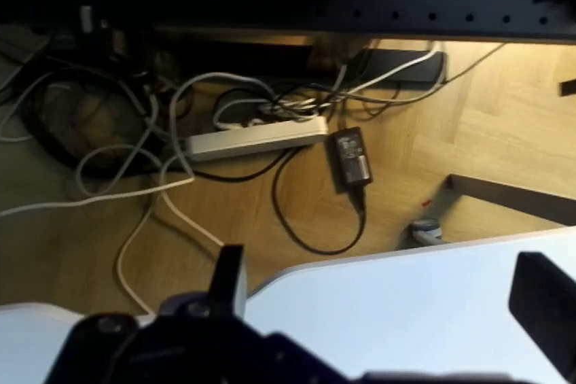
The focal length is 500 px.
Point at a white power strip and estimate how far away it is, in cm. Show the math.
Location: (262, 138)
Opposite edges: (187, 150), (327, 128)
Size in pixels = sqrt((327 - 187)**2 + (150 - 128)**2) = 142 px
Real size ~ 31.3 cm
Depth = focal length * real size / size in pixels = 500 * 31.3 / 142 = 110.2 cm
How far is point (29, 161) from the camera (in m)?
1.16
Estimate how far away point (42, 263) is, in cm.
119.4
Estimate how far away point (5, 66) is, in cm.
113.0
